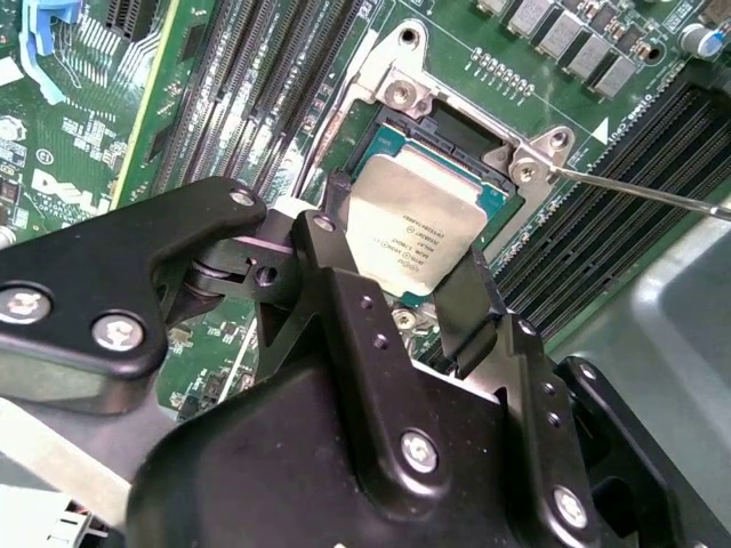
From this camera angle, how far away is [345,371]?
72 millimetres

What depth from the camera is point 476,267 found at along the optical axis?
143mm

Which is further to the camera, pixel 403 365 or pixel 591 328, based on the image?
pixel 591 328

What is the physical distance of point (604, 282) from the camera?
168 mm

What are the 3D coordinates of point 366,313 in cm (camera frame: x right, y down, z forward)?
(0.0, 0.8, 8.3)

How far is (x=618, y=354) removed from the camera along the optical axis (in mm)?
165

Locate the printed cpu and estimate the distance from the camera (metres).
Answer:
(416,235), 0.148 metres

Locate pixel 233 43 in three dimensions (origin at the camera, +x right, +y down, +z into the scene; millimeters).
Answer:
(-36, -62, 123)

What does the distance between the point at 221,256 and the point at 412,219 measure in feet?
0.219

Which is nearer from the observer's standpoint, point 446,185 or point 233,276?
point 233,276

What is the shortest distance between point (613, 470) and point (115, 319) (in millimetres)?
104

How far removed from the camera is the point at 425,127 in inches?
5.33

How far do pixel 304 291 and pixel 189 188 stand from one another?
0.034 meters

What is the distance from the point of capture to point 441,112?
134 millimetres

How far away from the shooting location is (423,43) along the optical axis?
0.405 feet

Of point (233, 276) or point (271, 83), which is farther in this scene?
point (271, 83)

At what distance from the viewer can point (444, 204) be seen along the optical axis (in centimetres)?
14.2

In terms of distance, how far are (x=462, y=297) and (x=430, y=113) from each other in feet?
0.187
